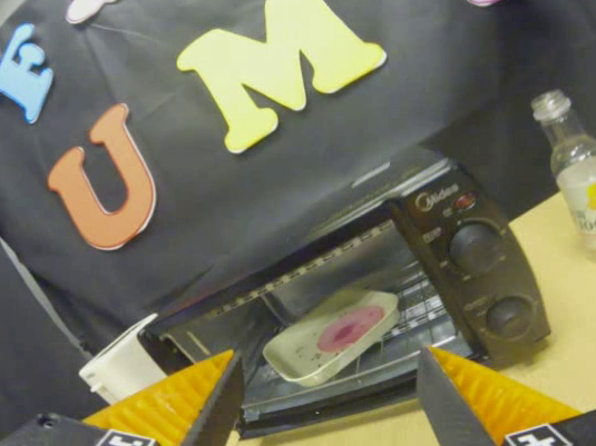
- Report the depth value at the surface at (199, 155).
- 68.3 cm.
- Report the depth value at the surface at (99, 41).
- 67.0 cm.
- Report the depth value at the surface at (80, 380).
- 82.8 cm.
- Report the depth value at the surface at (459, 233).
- 23.0 cm.
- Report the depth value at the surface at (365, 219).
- 25.3 cm.
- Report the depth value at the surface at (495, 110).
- 53.8 cm.
